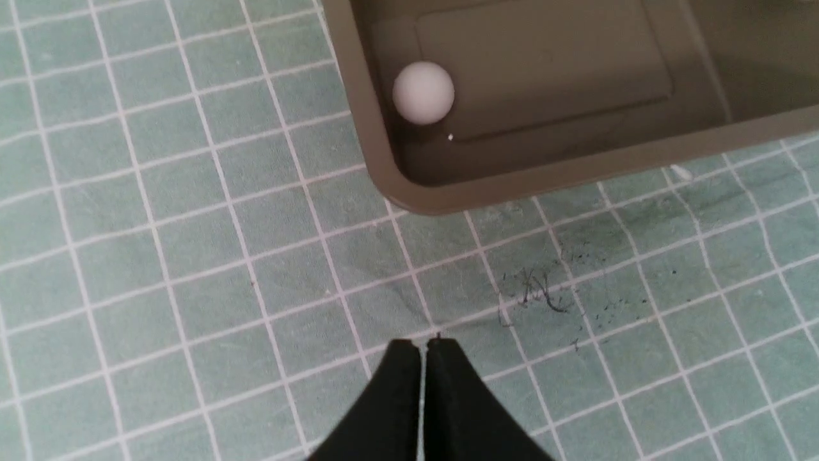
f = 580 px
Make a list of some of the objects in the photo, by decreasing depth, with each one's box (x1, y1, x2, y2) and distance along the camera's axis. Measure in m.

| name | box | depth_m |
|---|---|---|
| brown plastic tray | [324, 0, 819, 214] | 0.407 |
| white ball | [393, 61, 454, 125] | 0.355 |

